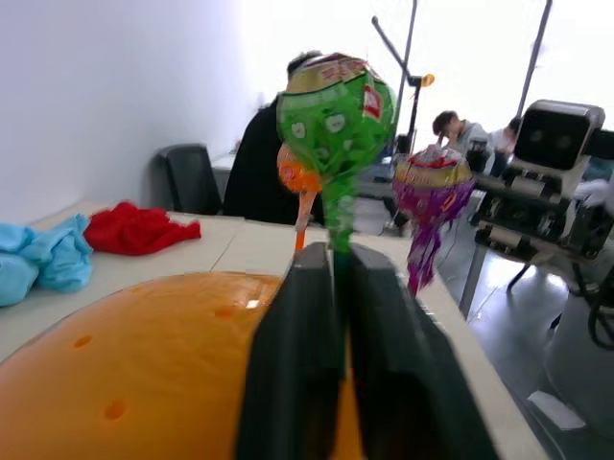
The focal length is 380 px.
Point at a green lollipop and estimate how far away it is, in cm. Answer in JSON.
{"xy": [336, 107], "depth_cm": 9.2}
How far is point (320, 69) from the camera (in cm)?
9.7
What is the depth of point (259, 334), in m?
0.067
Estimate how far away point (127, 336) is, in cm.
11.4
